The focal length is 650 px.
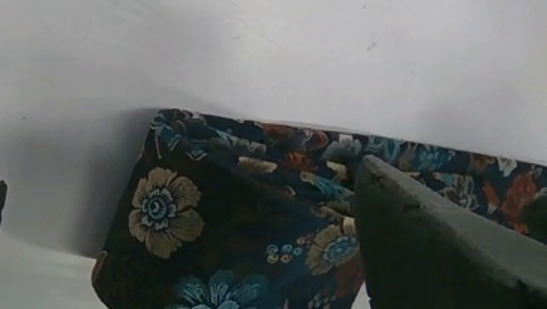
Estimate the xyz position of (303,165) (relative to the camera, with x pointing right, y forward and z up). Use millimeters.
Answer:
(11, 257, -4)

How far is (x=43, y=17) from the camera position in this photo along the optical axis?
17.7cm

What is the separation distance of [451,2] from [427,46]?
0.03 m

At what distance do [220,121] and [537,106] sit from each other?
0.26m

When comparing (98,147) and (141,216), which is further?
(98,147)

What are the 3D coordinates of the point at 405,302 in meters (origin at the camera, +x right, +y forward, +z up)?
(0.022, 0.118, -0.025)

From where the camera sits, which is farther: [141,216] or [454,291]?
[141,216]

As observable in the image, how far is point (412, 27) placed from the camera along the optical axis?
0.31m

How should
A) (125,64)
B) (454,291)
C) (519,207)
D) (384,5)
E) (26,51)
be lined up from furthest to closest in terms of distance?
(519,207)
(384,5)
(125,64)
(26,51)
(454,291)

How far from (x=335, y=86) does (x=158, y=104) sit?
0.297 feet

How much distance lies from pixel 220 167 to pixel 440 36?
0.19 m

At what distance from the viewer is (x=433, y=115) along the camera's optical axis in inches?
13.31

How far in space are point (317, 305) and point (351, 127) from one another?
0.355 feet

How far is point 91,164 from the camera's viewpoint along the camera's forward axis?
0.667 feet

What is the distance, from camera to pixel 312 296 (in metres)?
0.20

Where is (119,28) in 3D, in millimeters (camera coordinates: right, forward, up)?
(-48, 196, 39)

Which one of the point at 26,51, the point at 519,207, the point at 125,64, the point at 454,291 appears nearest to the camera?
the point at 454,291

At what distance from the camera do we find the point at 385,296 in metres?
0.13

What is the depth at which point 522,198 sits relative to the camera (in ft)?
1.32

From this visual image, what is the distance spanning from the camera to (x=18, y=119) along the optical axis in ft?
0.59

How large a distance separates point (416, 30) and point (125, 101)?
16.0 cm

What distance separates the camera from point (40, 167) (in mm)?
191

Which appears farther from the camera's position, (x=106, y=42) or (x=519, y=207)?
(x=519, y=207)
